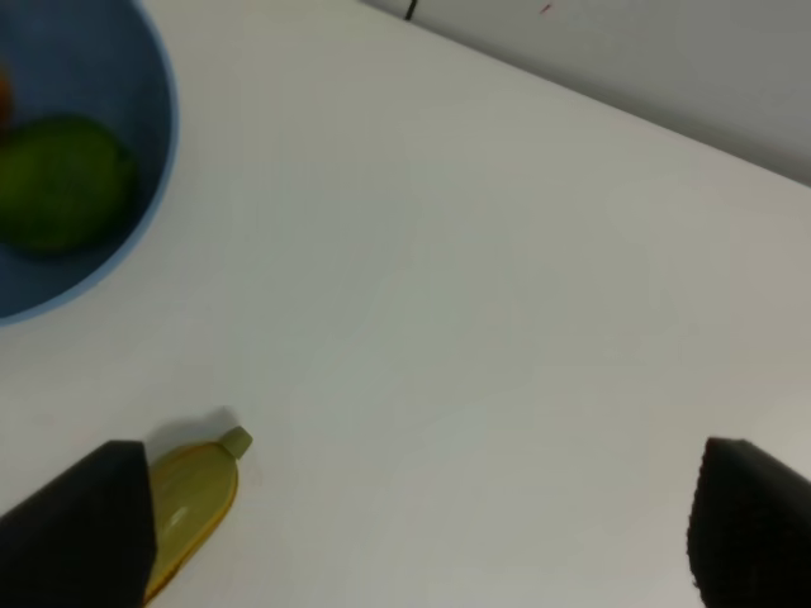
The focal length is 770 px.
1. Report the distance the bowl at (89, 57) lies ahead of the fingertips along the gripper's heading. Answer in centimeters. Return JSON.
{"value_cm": 33.9}
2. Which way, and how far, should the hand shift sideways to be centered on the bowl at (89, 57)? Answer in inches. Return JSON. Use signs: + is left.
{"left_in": 6.4}
